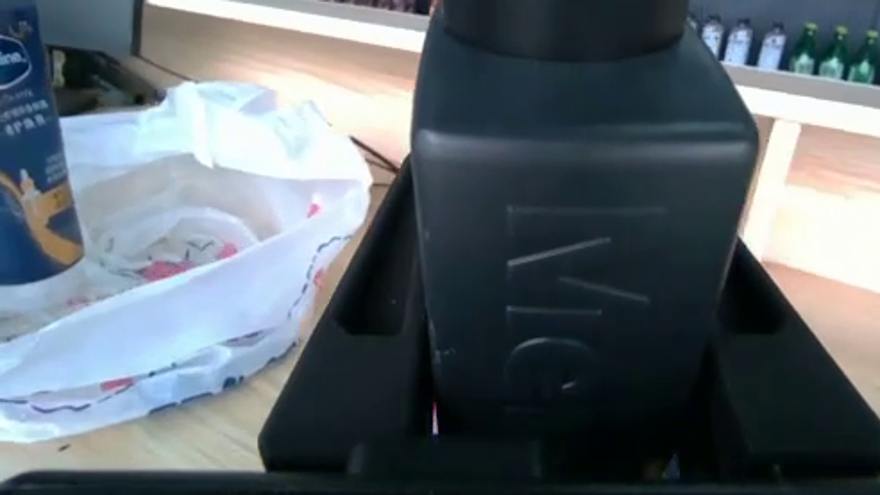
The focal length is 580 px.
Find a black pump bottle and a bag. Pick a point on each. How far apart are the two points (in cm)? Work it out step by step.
Black pump bottle: at (585, 125), depth ~ 6.0 cm
Bag: at (220, 181), depth ~ 42.2 cm
Offset in the image plane ~ 21.1 cm
Depth offset = 42.2 - 6.0 = 36.2 cm
Distance = sqrt(offset in the image plane**2 + depth offset**2) = sqrt(21.1**2 + 36.2**2) = 41.9 cm
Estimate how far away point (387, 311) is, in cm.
8.5
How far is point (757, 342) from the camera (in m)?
0.080
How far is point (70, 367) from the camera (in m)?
0.232
